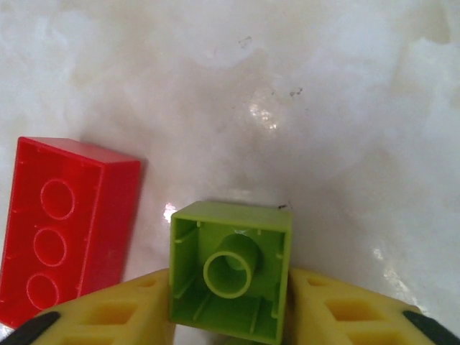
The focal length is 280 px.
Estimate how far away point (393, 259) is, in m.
0.086
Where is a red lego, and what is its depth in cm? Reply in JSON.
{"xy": [75, 190], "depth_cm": 8.4}
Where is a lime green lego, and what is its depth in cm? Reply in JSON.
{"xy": [231, 249], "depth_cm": 7.7}
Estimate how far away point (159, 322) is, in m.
0.070
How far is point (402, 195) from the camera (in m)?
0.083
